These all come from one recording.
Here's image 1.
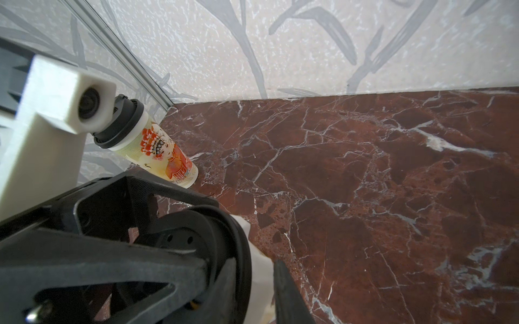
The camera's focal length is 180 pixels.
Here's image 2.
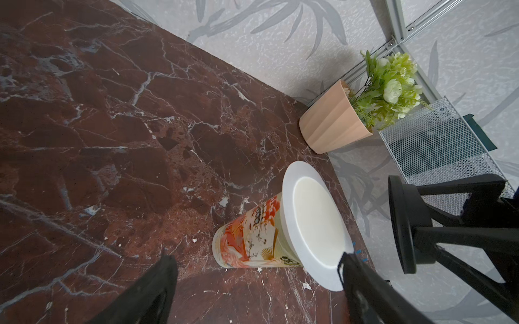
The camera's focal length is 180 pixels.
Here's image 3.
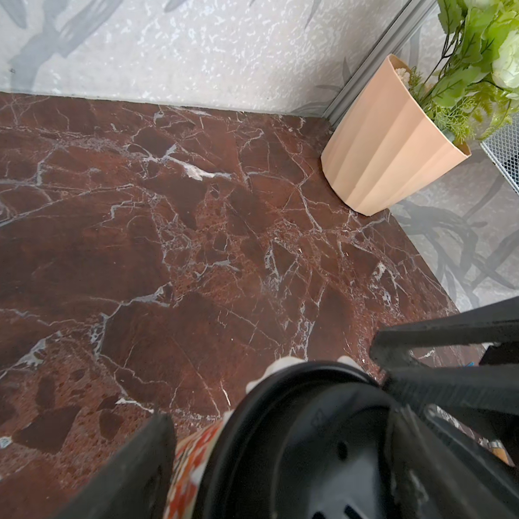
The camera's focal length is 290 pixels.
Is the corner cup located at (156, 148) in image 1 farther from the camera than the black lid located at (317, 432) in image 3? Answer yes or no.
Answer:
Yes.
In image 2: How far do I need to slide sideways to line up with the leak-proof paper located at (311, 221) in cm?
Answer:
5.1 cm right.
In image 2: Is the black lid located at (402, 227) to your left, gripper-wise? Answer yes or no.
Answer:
No.
